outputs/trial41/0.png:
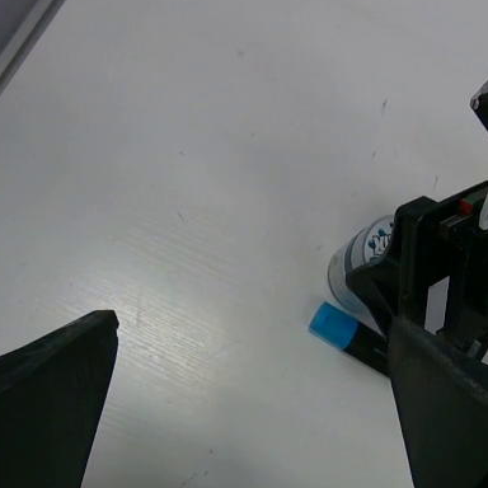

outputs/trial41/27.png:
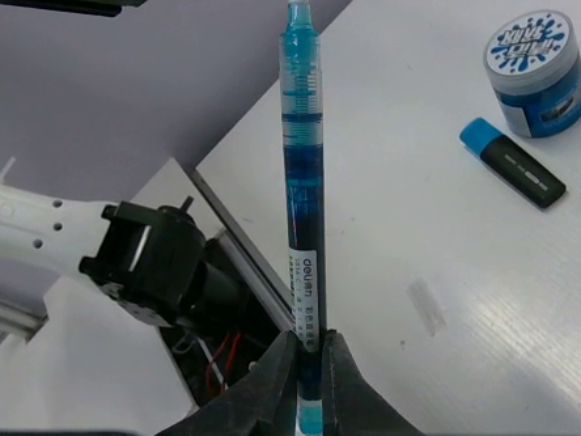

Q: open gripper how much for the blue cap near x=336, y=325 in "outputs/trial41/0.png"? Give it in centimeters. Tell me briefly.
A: 3.5 centimetres wide.
